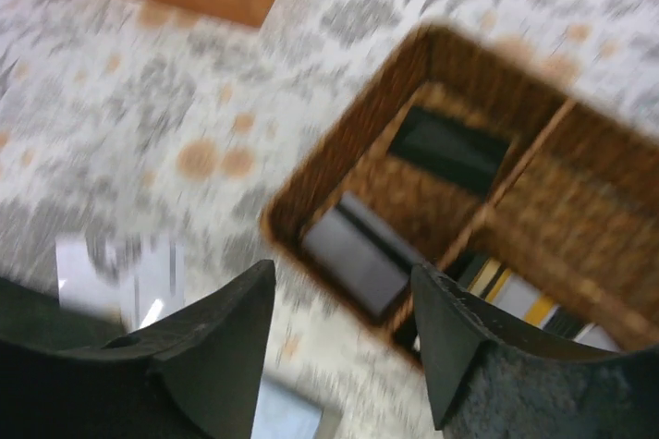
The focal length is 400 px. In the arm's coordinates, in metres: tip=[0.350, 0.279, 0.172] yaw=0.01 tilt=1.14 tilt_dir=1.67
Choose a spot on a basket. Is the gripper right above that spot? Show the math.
Basket: at (614, 236)
Spot straight below the gripper: (386, 298)
Gap right in the image ≈ 0.165 m
Gap up in the image ≈ 0.042 m
Image right, in the arm's axes = (cos(yaw), sin(yaw)) = (cos(0.01), sin(0.01)) = (1.000, 0.010)
Image up, in the arm's axes = (-sin(yaw), cos(yaw)) = (-0.010, 1.000)
Move = gap right * image right + gap up * image up = 0.165 * (1.000, 0.010) + 0.042 * (-0.010, 1.000) = (0.165, 0.044) m
New position = tip + move = (0.350, 0.279) + (0.165, 0.044) = (0.515, 0.323) m
Distance to move = sqrt(0.165^2 + 0.044^2) = 0.171 m
Lined up (within 0.02 m)? 0.171 >= 0.02, so no
